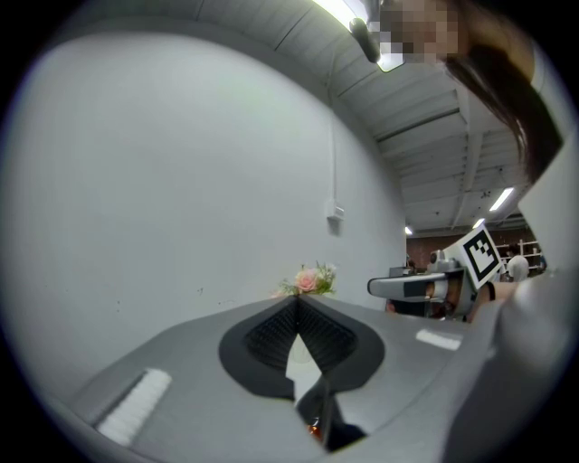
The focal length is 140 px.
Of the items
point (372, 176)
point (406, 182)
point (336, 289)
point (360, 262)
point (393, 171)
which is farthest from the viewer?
point (406, 182)

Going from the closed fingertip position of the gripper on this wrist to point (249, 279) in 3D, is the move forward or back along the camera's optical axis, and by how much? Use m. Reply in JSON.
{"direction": "forward", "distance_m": 0.291}

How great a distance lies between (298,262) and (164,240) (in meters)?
0.436

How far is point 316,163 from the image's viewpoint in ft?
2.055

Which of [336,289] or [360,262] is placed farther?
[360,262]

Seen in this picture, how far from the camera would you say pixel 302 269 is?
1.712ft

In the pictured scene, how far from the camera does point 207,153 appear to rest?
35.3 cm

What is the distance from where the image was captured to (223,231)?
371mm

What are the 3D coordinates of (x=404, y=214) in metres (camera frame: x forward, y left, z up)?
(1.755, -1.777, 0.246)

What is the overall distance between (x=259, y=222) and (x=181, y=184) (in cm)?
25.8

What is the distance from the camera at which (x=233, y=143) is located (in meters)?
0.403

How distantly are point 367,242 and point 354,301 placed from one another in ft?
1.308

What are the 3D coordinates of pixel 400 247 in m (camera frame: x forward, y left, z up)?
(1.425, -1.364, -0.209)

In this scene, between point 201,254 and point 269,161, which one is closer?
point 201,254

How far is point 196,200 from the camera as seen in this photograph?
1.095 feet

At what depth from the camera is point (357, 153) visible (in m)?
0.929

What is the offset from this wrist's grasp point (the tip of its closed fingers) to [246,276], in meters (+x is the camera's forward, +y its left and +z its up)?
(0.287, 0.143, -0.087)

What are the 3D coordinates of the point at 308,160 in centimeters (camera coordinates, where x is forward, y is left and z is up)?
(59.8, -8.6, 33.0)

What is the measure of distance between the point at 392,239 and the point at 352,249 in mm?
842

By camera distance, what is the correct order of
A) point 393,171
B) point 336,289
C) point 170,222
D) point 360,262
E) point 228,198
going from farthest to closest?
point 393,171
point 360,262
point 336,289
point 228,198
point 170,222

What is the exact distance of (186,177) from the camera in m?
0.318

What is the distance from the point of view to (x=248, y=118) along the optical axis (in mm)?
436

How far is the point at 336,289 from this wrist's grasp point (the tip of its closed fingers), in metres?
0.613

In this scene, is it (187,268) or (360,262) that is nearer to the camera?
(187,268)

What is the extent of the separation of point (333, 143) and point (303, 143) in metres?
0.276

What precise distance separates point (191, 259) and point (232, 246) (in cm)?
11.9

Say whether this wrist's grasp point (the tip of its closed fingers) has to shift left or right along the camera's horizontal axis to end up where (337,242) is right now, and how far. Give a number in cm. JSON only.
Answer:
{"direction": "right", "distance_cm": 23.0}
